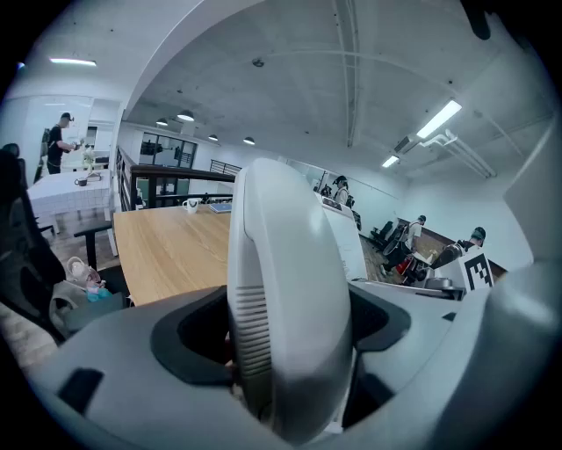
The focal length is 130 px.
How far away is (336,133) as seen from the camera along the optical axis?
407.4cm

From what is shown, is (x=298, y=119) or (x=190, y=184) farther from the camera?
(x=190, y=184)

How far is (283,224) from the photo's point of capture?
6.9 cm

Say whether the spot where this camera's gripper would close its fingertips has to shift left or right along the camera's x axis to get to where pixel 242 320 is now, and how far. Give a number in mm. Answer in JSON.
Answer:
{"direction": "left", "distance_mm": 29}

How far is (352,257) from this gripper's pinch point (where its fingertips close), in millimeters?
75

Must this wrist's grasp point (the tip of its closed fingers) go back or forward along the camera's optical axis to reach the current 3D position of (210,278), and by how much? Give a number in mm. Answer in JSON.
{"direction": "forward", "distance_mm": 330}

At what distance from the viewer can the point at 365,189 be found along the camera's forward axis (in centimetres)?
511.9

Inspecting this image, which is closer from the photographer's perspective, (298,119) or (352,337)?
(352,337)

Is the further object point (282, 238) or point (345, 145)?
point (345, 145)

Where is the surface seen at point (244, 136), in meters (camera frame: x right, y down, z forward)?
(-1.732, -3.963, 5.366)

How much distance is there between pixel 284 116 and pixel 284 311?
17.269 feet

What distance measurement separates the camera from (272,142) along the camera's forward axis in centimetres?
531.5

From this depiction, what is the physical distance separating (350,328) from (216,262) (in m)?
0.580

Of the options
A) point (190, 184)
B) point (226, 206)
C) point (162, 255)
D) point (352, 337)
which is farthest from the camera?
point (190, 184)

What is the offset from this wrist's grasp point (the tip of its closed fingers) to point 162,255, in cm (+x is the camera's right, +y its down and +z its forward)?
(-49.5, 8.0, 31.1)

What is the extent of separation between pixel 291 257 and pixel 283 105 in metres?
4.710

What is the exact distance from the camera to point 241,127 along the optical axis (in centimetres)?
515.9

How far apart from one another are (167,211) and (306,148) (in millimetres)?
5662

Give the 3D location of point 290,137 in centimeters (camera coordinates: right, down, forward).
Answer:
(33.9, -359.9, 503.9)

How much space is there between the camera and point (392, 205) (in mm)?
4885

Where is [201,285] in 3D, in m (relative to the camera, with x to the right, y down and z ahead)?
(-0.281, 0.219, 0.396)

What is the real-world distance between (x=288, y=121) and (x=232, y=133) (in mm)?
2926

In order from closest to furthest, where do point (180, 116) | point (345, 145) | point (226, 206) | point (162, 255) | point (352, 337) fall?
point (352, 337)
point (162, 255)
point (226, 206)
point (180, 116)
point (345, 145)

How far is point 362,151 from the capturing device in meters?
4.588

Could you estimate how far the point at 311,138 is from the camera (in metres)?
4.876

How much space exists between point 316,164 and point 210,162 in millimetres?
5189

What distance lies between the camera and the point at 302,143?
16.608 ft
